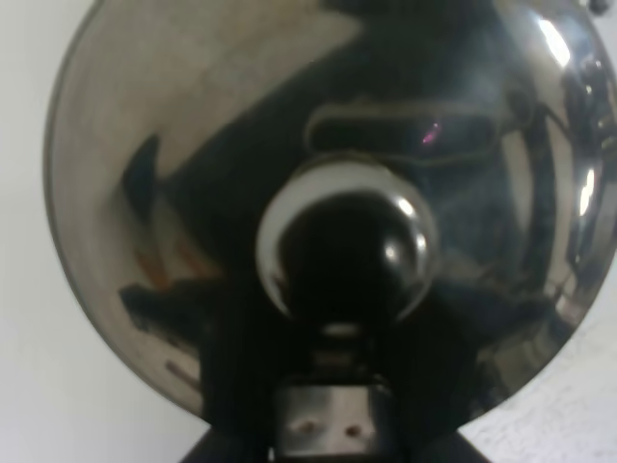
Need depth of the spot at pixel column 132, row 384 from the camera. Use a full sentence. The spot at pixel column 132, row 384 sits 11.6 in from the camera.
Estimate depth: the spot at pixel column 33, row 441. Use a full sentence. Relative to the camera, the spot at pixel column 33, row 441 sits at a depth of 11.8 in.
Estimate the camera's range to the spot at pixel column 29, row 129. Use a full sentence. In this image, the depth of the spot at pixel column 29, row 129 is roughly 11.5 in.
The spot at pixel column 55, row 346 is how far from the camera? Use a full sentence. Relative to the camera, the spot at pixel column 55, row 346 sits at a depth of 11.7 in.
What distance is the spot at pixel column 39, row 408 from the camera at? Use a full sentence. The depth of the spot at pixel column 39, row 408 is 11.8 in.
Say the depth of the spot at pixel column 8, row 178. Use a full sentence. The spot at pixel column 8, row 178 is at a depth of 11.6 in.
